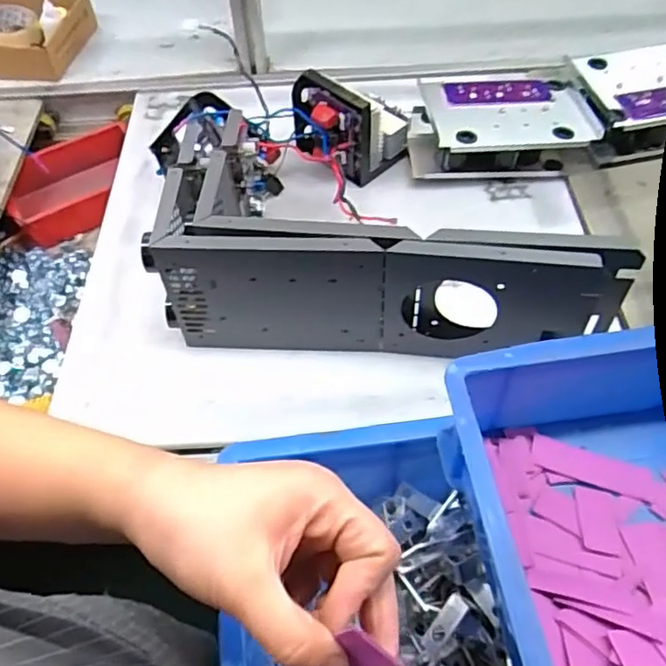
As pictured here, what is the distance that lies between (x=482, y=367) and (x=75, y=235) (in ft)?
2.228

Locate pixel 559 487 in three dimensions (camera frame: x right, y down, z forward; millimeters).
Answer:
(145, 99, 397)

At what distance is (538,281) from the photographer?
531 millimetres

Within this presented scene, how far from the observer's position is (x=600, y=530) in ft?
1.242

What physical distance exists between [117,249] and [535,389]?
1.887 feet

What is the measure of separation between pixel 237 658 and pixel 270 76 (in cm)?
82.3

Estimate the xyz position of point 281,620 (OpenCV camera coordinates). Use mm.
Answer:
(-19, 104, 225)

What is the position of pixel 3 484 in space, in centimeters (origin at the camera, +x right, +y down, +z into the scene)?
(-14.4, 6.6, 27.1)

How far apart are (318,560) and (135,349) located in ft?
1.493

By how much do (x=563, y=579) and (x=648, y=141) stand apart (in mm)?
635

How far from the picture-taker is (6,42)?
936 mm

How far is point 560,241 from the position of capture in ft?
1.715

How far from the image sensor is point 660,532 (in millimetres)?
378

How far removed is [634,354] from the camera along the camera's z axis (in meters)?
0.372

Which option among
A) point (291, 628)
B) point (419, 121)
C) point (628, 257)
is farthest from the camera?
point (419, 121)

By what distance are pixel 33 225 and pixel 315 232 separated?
489 millimetres

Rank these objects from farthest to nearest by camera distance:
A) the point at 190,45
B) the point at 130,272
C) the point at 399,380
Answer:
the point at 190,45 > the point at 130,272 > the point at 399,380

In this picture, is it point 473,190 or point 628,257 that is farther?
point 473,190

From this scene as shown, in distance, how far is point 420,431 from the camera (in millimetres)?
424

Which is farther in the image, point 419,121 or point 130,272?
point 419,121

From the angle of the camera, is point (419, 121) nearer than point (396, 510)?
No

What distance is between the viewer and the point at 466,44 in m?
0.987

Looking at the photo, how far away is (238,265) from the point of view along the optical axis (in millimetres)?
552
